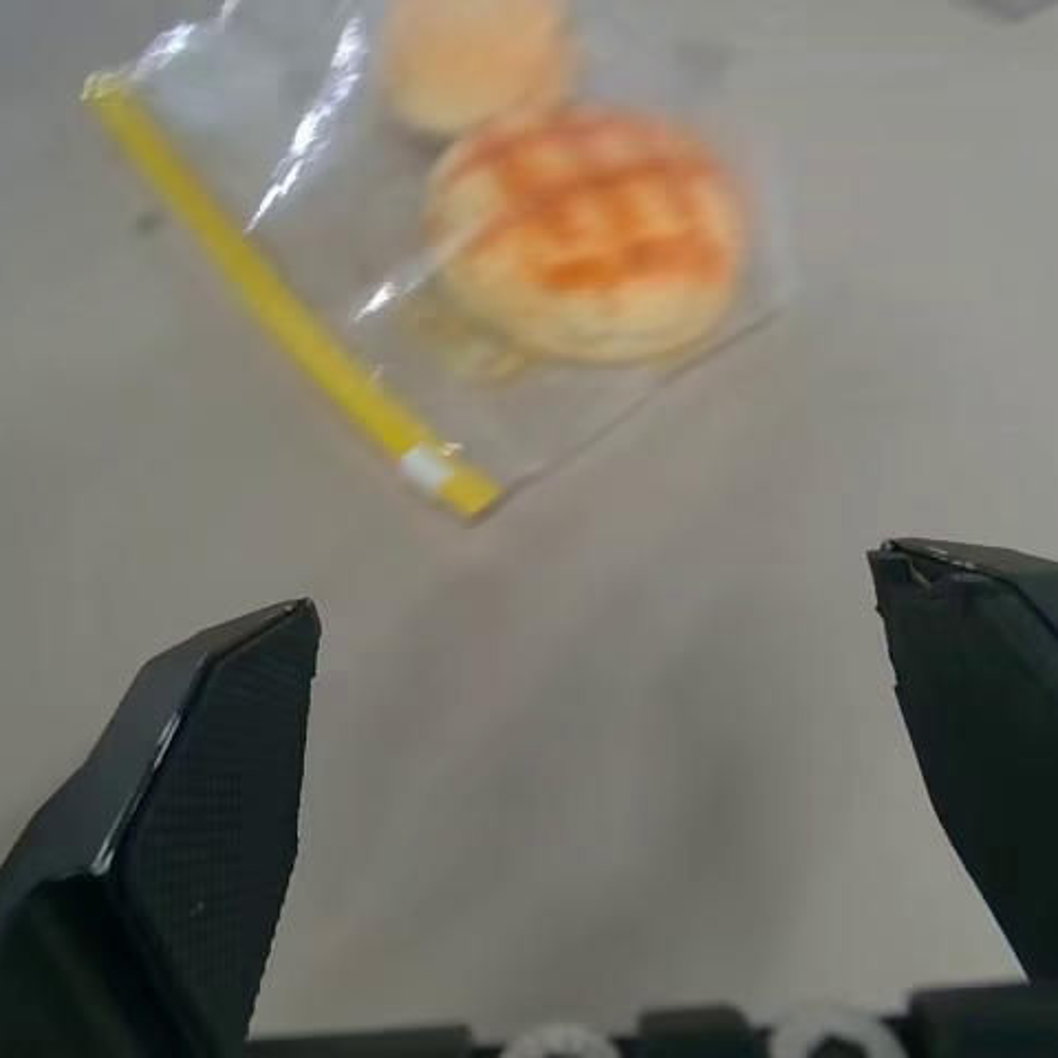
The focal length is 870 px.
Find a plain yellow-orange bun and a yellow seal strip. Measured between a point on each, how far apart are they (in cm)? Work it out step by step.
Plain yellow-orange bun: at (585, 225), depth ~ 21.2 cm
Yellow seal strip: at (428, 461), depth ~ 19.6 cm
Difference in the image plane ~ 6.9 cm
Depth difference = 21.2 - 19.6 = 1.6 cm
Total distance = sqrt(difference in the image plane**2 + depth difference**2) = sqrt(6.9**2 + 1.6**2) = 7.1 cm
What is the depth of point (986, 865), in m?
0.076
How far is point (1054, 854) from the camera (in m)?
0.066
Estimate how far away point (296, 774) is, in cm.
9.3
